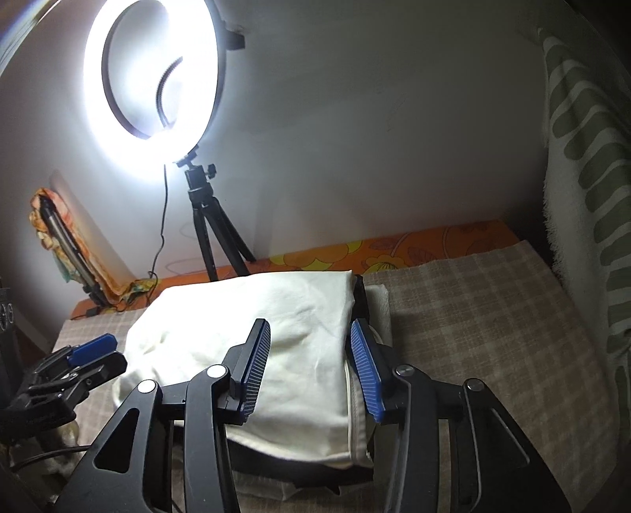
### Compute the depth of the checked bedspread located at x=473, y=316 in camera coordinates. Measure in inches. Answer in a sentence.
The photo places the checked bedspread located at x=473, y=316 at a depth of 9.7 in.

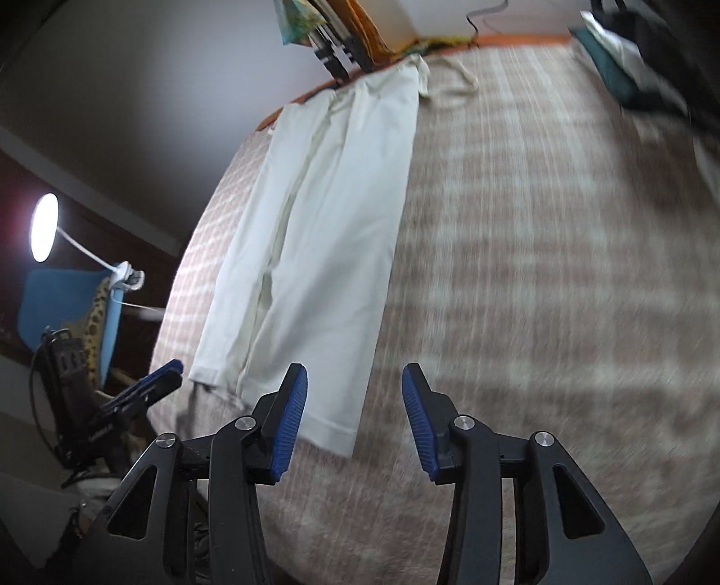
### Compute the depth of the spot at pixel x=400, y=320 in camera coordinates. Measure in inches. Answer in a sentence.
The photo places the spot at pixel x=400, y=320 at a depth of 6.1 in.

